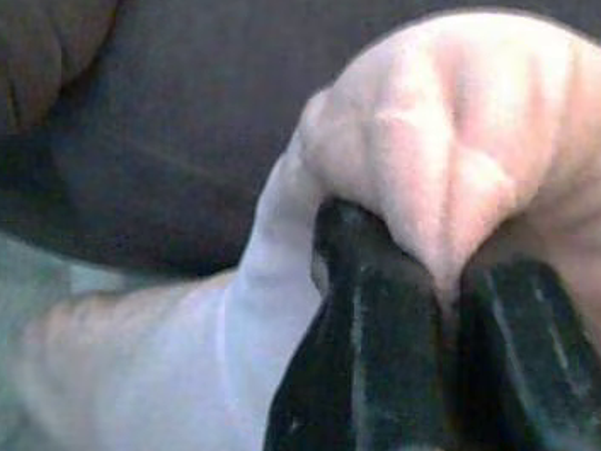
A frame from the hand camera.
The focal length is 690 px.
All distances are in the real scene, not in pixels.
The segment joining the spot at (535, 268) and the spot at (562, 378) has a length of 1.5cm.
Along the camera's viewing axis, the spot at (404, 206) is 8.0cm out.
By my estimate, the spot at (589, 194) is 9.9cm from the camera.
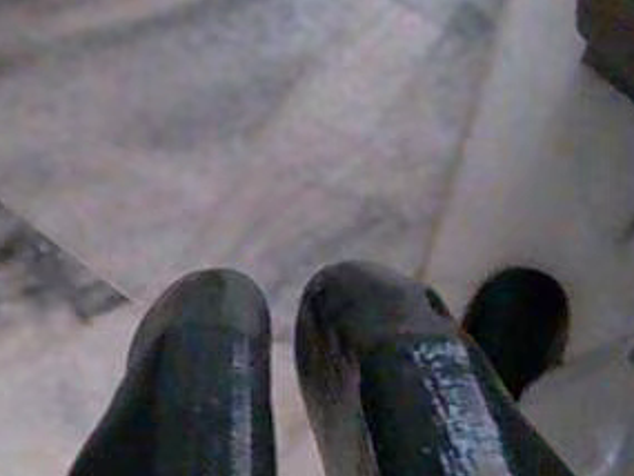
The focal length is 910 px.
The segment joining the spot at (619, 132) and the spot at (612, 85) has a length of 3.4cm.
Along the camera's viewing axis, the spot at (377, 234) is 65.7cm out.
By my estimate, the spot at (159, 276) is 65.6cm from the camera.
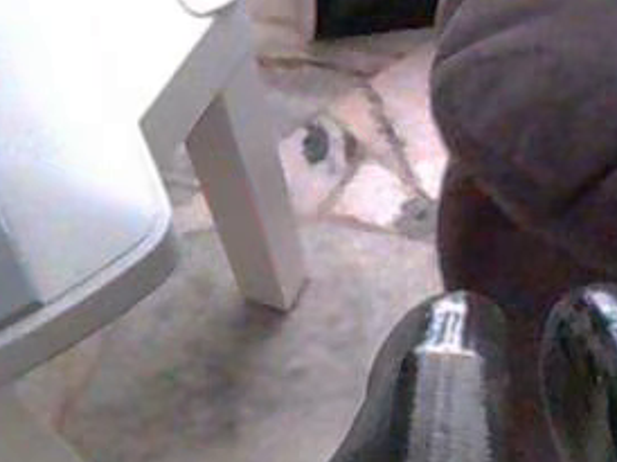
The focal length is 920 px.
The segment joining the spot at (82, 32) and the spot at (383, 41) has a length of 58.3cm.
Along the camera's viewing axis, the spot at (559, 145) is 25.6cm out.
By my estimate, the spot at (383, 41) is 111.4cm from the camera.
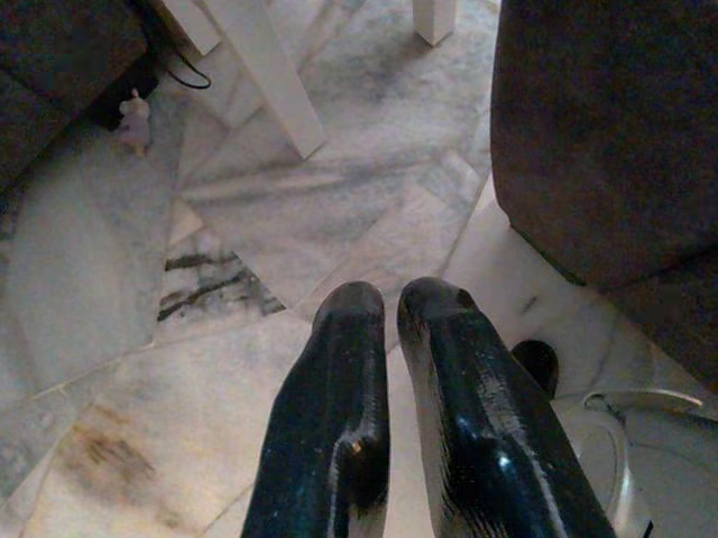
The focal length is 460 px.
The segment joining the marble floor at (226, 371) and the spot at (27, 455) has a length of 36.3cm.
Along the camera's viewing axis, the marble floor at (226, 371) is 70.9cm out.
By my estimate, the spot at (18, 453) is 73.5cm from the camera.
